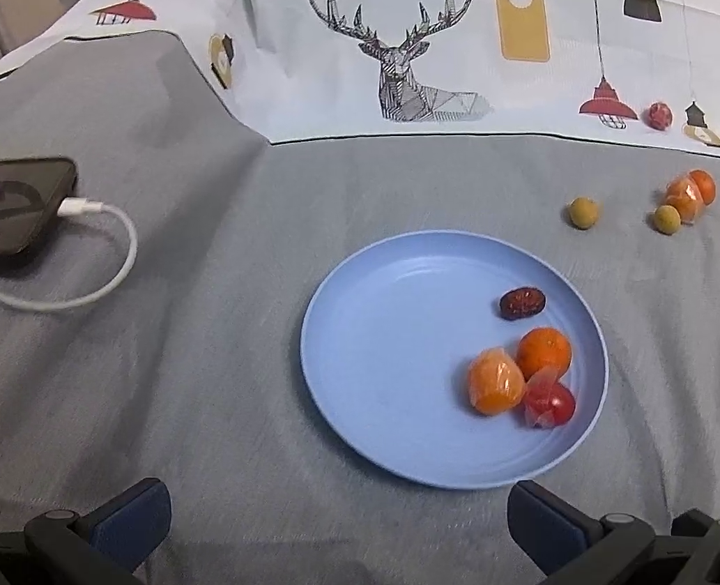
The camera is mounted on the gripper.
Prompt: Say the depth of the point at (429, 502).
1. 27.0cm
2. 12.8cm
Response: 1.

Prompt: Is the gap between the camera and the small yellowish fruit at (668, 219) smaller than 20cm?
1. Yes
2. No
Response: 2.

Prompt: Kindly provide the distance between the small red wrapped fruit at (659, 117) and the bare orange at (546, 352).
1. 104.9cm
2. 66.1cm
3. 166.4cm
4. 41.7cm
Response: 4.

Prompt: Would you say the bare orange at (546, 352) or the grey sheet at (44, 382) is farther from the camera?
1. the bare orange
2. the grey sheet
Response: 1.

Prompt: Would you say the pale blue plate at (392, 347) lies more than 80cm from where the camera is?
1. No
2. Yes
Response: 1.

